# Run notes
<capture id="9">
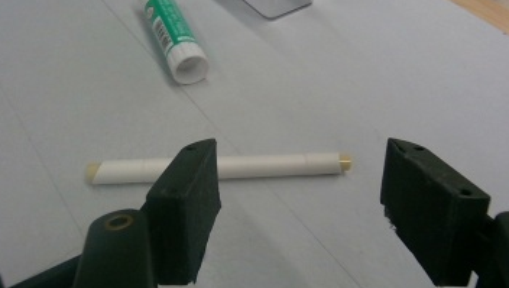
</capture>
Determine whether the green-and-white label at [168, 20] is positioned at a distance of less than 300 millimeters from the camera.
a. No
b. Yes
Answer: b.
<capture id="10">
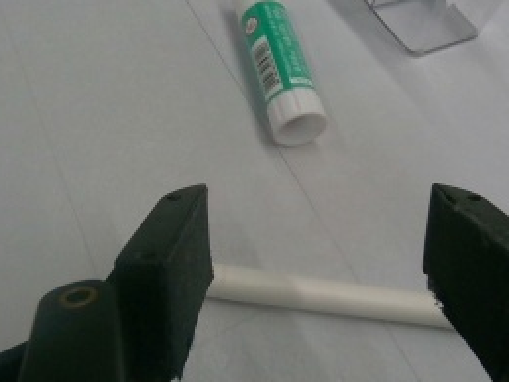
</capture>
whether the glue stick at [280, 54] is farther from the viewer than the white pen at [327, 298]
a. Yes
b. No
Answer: a.
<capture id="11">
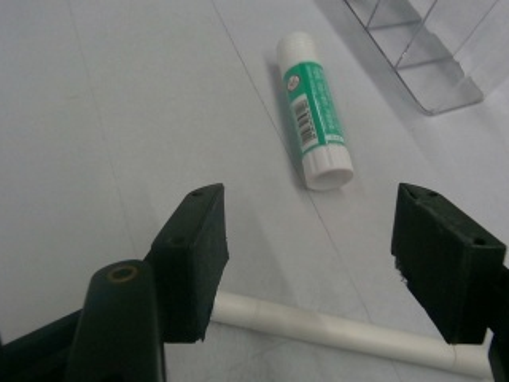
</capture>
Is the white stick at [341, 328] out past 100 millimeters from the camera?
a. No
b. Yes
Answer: b.
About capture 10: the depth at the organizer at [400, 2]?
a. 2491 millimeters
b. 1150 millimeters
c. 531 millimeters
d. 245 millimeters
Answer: d.
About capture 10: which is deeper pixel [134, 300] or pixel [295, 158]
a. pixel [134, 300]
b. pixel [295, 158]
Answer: b.
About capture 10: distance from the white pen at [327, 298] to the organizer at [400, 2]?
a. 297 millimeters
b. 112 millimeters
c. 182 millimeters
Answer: c.
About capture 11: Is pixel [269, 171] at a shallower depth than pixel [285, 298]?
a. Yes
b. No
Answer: b.
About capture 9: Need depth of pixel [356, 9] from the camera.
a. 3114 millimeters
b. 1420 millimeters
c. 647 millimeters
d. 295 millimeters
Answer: d.
